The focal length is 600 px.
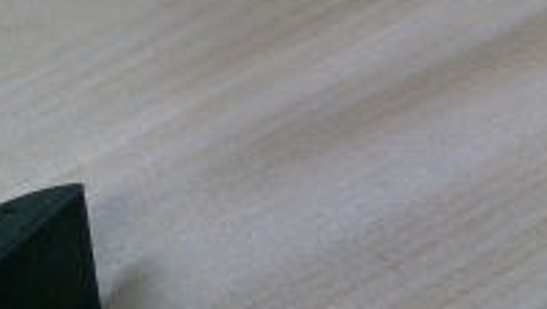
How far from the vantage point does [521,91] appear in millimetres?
113

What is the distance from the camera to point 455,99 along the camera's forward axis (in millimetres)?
114

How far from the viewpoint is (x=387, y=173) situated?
4.25 inches

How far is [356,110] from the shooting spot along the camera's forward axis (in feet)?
0.376

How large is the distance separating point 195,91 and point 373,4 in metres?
0.042

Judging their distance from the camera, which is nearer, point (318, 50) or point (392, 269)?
point (392, 269)

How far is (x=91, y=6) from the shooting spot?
0.132 m

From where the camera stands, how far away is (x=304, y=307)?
0.322 feet

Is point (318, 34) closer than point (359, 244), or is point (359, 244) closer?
point (359, 244)

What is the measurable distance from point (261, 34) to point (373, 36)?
23mm

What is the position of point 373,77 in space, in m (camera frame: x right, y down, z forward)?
(0.020, -0.015, 0.118)

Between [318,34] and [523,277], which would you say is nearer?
[523,277]

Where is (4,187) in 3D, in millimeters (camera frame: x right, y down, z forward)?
(-49, 6, 114)

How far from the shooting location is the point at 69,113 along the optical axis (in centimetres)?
12.0

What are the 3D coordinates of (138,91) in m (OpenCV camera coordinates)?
(-0.026, -0.012, 0.121)

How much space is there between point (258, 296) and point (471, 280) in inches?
1.43

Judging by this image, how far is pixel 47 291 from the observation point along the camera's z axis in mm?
76

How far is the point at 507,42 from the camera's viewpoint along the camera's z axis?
11.9 cm

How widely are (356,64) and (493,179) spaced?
0.116 feet

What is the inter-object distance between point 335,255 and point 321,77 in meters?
0.037
